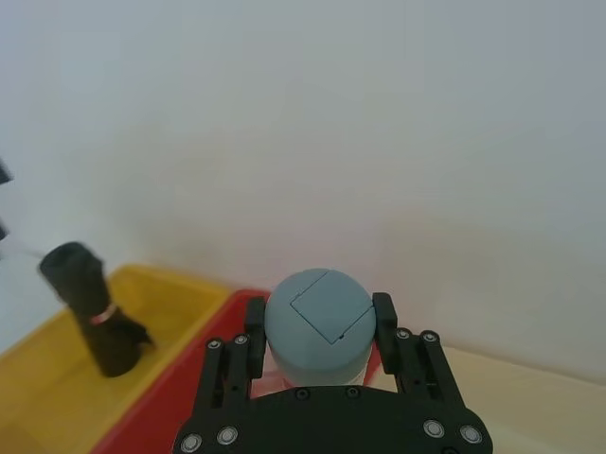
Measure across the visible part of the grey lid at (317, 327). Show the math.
Real span ≈ 4.6 cm
Edges: (265, 327), (375, 327)
Span in the image = 375 − 265 = 110 px
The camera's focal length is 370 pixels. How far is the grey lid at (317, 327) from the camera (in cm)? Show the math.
Distance = focal length × real span / span in the image = 370 × 4.6 / 110 = 15.5 cm
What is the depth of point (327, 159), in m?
0.289
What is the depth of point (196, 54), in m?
0.295
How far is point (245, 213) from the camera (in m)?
0.372
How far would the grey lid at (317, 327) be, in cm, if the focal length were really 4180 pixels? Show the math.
Distance = focal length × real span / span in the image = 4180 × 4.6 / 110 = 174.8 cm
